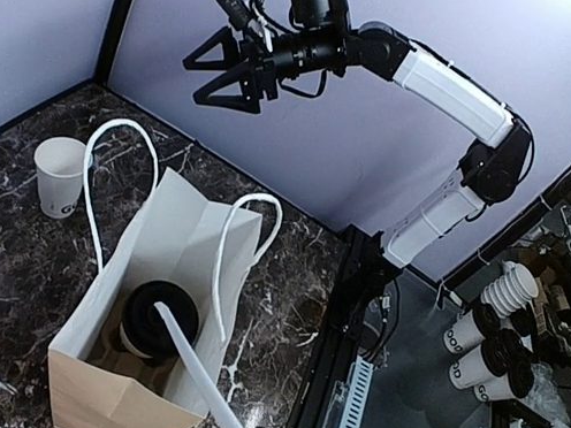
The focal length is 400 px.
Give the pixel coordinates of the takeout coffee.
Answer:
(155, 319)

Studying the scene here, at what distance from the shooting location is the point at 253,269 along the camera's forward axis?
702mm

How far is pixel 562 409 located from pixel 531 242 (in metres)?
2.267

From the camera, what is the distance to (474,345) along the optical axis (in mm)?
775

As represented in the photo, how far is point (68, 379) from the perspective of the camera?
0.232 meters

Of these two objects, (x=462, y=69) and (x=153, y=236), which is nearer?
(x=153, y=236)

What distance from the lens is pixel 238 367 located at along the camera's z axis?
1.830 ft

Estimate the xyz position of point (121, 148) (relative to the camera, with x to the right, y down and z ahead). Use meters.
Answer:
(-0.323, -0.133, 0.732)

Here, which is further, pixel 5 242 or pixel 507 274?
pixel 507 274

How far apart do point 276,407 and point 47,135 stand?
643mm

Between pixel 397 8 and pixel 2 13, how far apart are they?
69.4 centimetres

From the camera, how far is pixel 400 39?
44.5 cm

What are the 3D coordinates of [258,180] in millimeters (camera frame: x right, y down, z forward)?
(-65, -82, 948)

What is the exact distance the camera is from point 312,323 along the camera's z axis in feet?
2.248

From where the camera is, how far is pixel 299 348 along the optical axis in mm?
636

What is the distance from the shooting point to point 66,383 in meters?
0.241

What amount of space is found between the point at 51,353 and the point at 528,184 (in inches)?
34.92

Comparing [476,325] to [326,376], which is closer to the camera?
[326,376]
